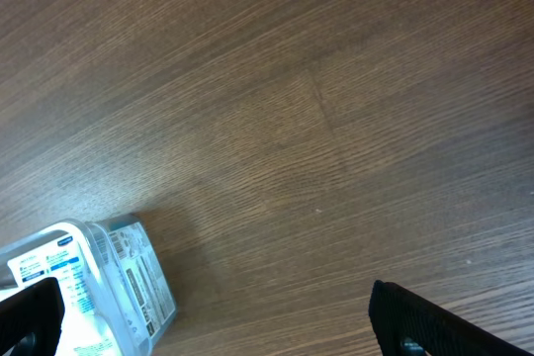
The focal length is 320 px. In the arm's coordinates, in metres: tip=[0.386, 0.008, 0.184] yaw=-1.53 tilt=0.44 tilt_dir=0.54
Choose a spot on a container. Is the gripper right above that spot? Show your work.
Container: pixel (96, 255)
Going straight down, the gripper lands at: (274, 207)
Offset right in the image: about -0.123 m
Offset up in the image: about -0.030 m
Image right, in the arm's axes = (cos(yaw), sin(yaw)) = (cos(-1.53), sin(-1.53)) = (0.041, -0.999)
Image up, in the arm's axes = (-sin(yaw), cos(yaw)) = (0.999, 0.041)
Move = offset right * image right + offset up * image up = -0.123 * (0.041, -0.999) + (-0.030) * (0.999, 0.041) = (-0.035, 0.122) m
New position = tip + move = (0.386, 0.008) + (-0.035, 0.122) = (0.351, 0.130) m
Length of the move = sqrt((-0.035)^2 + 0.122^2) = 0.127 m
Lined up (within 0.02 m)? 0.127 >= 0.02, so no
